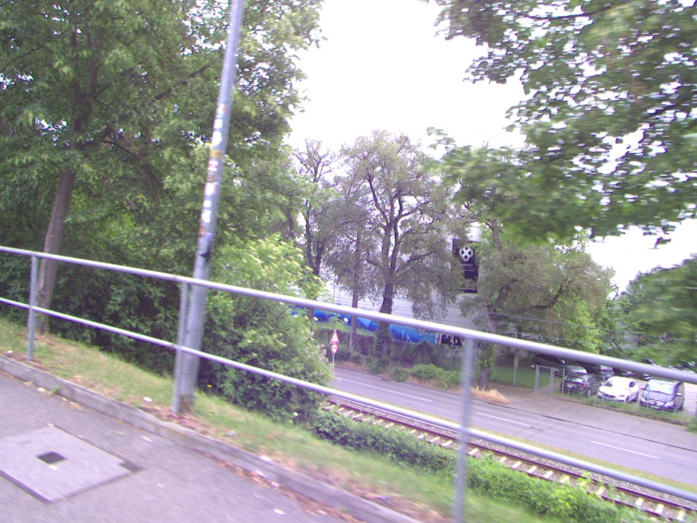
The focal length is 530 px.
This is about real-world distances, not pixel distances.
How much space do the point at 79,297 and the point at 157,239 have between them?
2522mm

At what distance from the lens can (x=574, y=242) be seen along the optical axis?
481 centimetres

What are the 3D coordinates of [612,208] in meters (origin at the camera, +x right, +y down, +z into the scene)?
(2.14, -0.41, 4.27)

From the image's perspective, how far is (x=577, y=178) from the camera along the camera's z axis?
15.7 feet

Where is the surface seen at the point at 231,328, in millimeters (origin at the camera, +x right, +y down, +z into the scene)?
(-2227, 1231, 10114)

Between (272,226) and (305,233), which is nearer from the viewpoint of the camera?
(272,226)

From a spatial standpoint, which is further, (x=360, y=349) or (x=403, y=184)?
(x=360, y=349)

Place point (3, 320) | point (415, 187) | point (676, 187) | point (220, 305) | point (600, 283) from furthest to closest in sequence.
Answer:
point (415, 187), point (600, 283), point (220, 305), point (3, 320), point (676, 187)

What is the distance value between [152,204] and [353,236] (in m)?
29.2

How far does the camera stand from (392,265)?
127 ft

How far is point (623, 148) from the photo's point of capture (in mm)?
3920

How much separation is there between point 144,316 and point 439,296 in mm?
37660

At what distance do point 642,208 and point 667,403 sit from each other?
111 feet

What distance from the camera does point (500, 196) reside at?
4346mm

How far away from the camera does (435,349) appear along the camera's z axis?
42218mm

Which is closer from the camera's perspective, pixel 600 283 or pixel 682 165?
pixel 682 165

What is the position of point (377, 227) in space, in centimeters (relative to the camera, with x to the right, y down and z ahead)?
(206, -230, 3695)

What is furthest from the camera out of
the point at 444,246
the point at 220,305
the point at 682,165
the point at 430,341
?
the point at 430,341

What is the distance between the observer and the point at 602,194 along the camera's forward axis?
4.60 meters

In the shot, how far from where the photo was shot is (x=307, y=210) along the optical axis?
739 cm

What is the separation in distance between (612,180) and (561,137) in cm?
65

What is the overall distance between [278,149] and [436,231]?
32.2m

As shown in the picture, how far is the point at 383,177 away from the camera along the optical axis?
1384 inches
